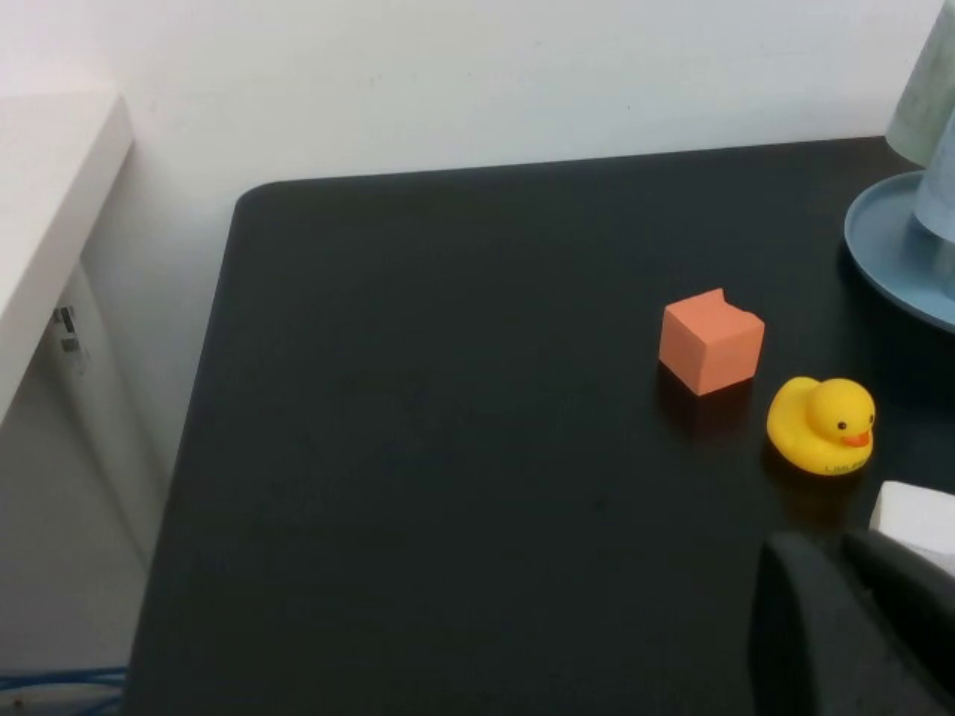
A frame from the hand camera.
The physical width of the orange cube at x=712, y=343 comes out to 5.8 cm.
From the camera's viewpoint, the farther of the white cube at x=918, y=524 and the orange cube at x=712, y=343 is the orange cube.
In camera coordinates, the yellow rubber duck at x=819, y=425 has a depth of 45.2 cm.
